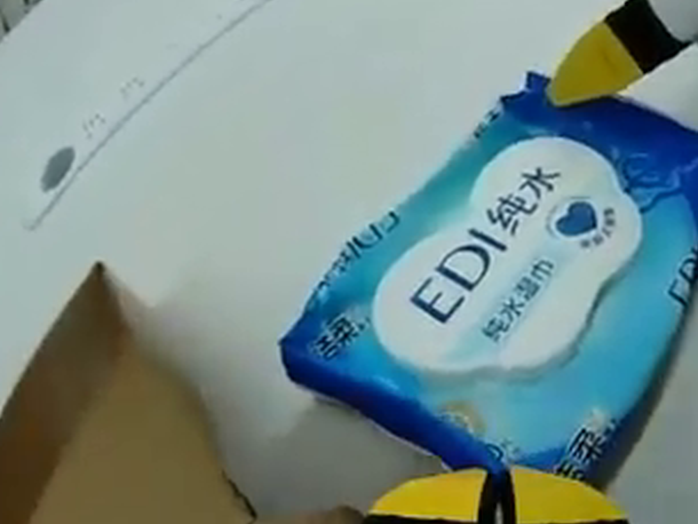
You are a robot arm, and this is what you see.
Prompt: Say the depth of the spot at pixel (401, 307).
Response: Maybe 6.6 in.

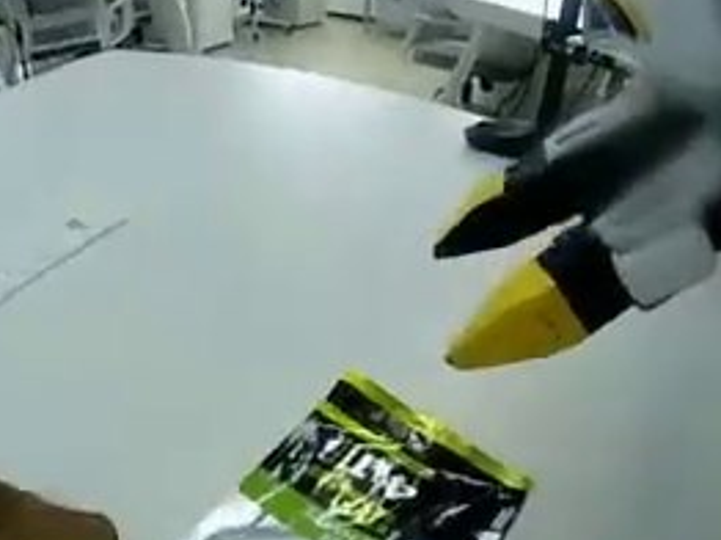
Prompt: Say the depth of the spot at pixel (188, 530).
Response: Maybe 9.5 in.

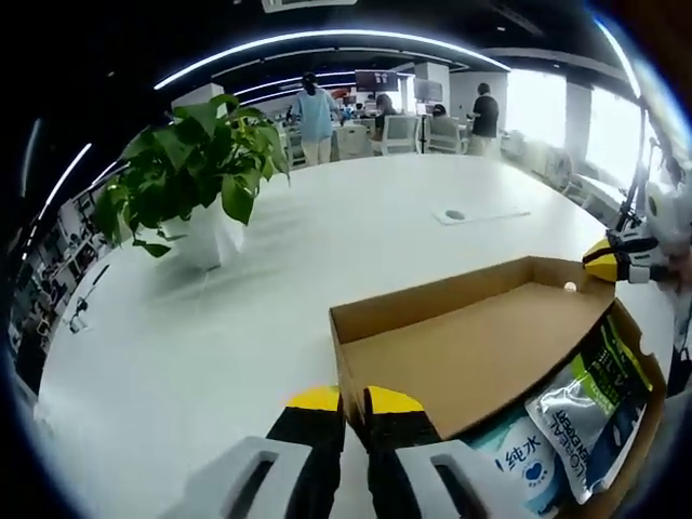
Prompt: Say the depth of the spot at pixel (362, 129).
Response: Maybe 92.9 in.

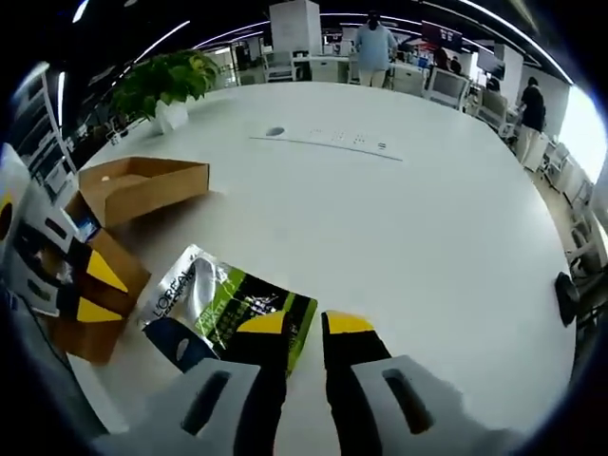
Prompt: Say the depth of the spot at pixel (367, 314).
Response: Maybe 6.0 in.

